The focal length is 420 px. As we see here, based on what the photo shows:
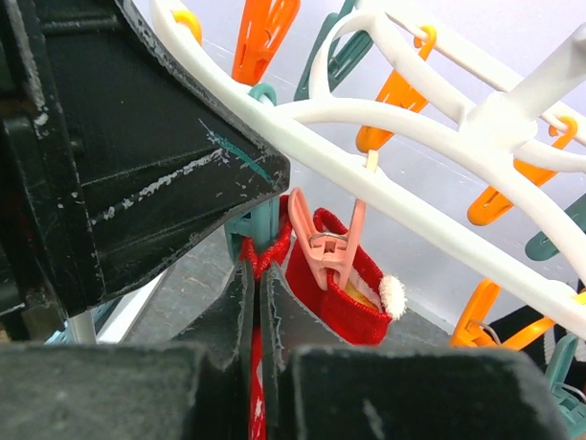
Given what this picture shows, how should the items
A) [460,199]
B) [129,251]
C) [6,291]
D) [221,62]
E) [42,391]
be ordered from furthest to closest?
[221,62] → [460,199] → [129,251] → [6,291] → [42,391]

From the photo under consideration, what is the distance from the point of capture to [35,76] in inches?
2.80

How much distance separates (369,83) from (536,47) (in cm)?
18.2

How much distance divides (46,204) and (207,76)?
71mm

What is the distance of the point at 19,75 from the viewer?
0.07 meters

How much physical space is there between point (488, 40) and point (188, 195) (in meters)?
0.45

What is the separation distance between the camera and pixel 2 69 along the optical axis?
0.07m

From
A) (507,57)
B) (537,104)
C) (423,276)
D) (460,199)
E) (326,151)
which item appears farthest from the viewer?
(423,276)

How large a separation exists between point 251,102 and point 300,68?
47.6 cm

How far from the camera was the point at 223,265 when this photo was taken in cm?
64.4

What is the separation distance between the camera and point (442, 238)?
5.85 inches

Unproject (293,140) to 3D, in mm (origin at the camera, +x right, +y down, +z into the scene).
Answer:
(0, -26, 136)

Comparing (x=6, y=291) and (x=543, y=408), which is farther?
(x=6, y=291)

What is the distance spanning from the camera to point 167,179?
0.362ft

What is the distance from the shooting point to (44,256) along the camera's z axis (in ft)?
0.28

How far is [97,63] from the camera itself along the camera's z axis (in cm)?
8.8

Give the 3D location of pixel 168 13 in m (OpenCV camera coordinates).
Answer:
(-0.043, -0.070, 0.138)

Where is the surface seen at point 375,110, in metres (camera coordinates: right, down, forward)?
(0.030, -0.040, 0.154)

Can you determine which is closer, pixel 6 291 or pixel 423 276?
pixel 6 291

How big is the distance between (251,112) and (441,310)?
63.7 centimetres

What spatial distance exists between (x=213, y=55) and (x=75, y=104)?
591 mm

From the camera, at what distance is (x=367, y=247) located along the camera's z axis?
27.44 inches

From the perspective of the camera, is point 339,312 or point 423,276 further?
point 423,276
